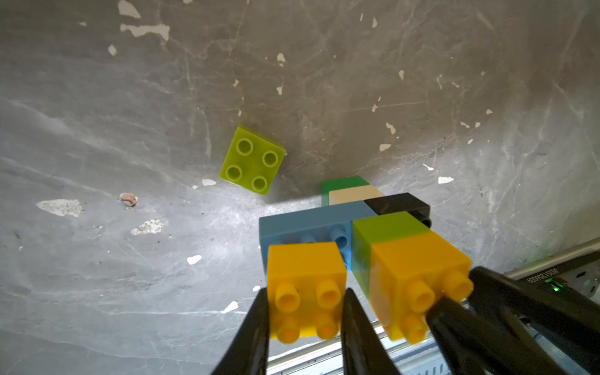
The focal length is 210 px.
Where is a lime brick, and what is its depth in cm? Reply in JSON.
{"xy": [255, 157], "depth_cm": 12.7}
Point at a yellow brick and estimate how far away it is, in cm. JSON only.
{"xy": [305, 267], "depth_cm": 8.5}
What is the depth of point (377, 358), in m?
0.059
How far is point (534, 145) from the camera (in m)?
0.197
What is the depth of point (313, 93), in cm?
14.1
